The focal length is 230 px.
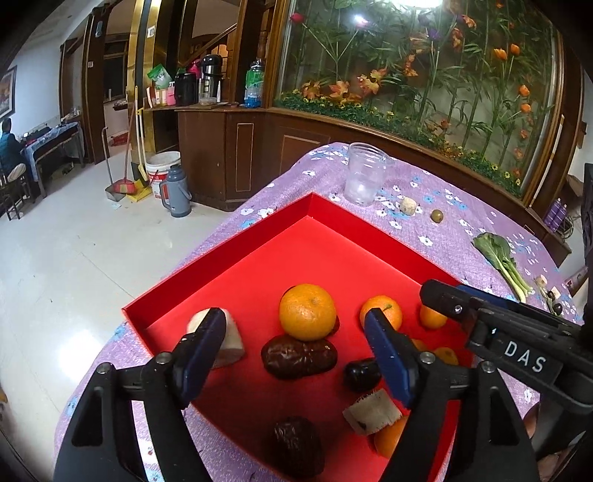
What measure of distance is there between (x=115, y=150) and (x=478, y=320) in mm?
4026

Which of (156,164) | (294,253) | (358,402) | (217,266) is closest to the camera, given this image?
(358,402)

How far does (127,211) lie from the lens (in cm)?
146.0

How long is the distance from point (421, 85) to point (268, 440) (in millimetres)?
1465

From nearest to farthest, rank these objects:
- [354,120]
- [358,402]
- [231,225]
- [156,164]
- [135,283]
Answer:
[358,402], [231,225], [135,283], [354,120], [156,164]

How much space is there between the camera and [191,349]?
77 mm

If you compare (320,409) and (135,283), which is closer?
(320,409)

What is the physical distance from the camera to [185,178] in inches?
53.55

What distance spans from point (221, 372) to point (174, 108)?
1.625m

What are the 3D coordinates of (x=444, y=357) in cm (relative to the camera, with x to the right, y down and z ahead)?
(11.9, 8.6, 13.8)

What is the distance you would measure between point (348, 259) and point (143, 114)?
1.977 m

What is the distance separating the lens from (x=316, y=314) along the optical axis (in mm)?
127

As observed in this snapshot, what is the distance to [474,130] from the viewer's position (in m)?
0.897

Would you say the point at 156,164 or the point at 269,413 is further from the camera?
the point at 156,164

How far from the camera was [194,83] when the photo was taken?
1105mm

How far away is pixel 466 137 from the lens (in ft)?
3.091

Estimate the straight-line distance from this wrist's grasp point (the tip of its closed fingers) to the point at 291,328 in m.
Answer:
0.012

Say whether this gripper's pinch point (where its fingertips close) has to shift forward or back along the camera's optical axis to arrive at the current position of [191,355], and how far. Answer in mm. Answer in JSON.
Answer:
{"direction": "back", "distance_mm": 56}

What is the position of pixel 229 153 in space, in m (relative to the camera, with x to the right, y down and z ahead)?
(-0.421, -0.611, 1.308)

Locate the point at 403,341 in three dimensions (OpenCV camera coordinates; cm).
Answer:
(4.4, 3.7, 8.0)

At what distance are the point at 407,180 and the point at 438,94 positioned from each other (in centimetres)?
95.5

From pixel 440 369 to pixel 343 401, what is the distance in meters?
0.099

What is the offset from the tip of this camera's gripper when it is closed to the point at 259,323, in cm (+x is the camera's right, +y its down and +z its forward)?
(-2.8, 2.3, 4.0)

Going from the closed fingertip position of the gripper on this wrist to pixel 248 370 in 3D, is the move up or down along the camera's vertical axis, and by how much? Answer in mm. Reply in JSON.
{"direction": "down", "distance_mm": 50}

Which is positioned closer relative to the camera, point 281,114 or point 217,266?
point 217,266

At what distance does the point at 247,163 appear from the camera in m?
1.411

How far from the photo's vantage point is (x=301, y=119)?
1.160 meters
